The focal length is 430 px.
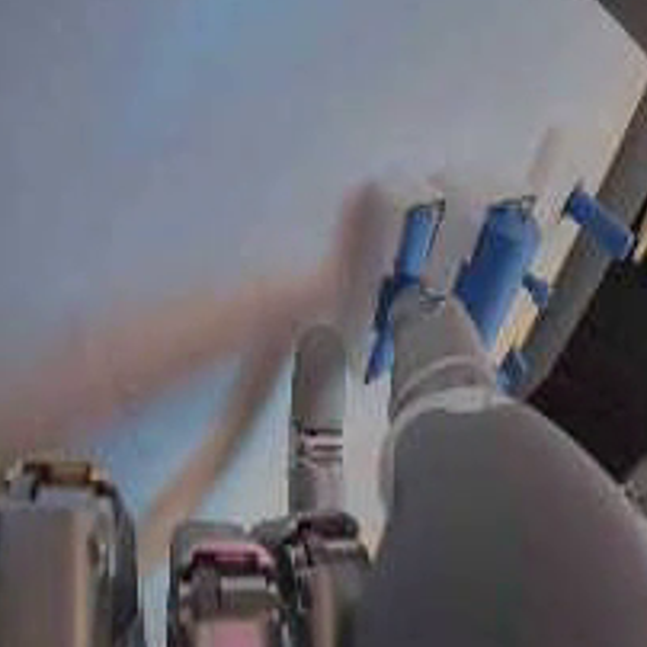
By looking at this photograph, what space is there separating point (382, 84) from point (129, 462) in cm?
9.6

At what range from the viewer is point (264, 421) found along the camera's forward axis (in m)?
0.14

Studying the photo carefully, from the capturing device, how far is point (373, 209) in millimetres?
124

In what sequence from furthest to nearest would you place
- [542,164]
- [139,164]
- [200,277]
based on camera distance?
[542,164], [200,277], [139,164]

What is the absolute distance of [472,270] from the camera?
0.464ft

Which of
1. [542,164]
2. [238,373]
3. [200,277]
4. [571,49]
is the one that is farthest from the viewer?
[542,164]

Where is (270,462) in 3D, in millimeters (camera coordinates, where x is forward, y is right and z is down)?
(152, -20, 40)

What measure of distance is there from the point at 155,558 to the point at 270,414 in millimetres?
54

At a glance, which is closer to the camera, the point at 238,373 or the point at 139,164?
the point at 139,164

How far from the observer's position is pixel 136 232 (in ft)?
0.26

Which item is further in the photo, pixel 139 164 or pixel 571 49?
pixel 571 49

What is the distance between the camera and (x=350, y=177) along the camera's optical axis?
11.1 centimetres

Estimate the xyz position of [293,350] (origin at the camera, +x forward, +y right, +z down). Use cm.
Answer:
(13.0, -0.9, 0.6)

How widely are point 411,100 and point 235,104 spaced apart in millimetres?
52

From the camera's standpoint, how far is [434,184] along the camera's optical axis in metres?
0.14

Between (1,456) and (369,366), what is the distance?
4.38 inches

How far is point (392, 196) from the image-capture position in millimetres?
123

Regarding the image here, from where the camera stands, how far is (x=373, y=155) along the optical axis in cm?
11.3

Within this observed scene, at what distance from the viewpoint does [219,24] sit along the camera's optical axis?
0.07m

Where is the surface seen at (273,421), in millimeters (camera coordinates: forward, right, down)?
(142, -17, 25)

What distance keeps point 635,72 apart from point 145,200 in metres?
0.28

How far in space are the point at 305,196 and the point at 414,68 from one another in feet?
0.13

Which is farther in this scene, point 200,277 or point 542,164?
point 542,164
